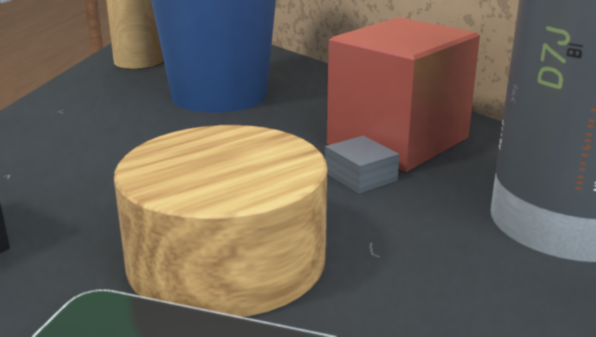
The camera is separated from the block @ (403, 87) by 25.6 centimeters.
Between the block @ (403, 87) and the cylinder @ (223, 217), the distance is 10.8 centimeters.
The camera sees the cylinder @ (223, 217) at a depth of 17.4 centimeters.
From where the picture was taken, the point at (289, 301) is about 19.4 centimeters away.
The point at (296, 29) and the point at (507, 324) are 26.4 centimeters apart.
Looking through the camera, the point at (296, 29) is about 41.3 centimeters away.
The point at (490, 1) sits 30.6 centimeters from the camera.
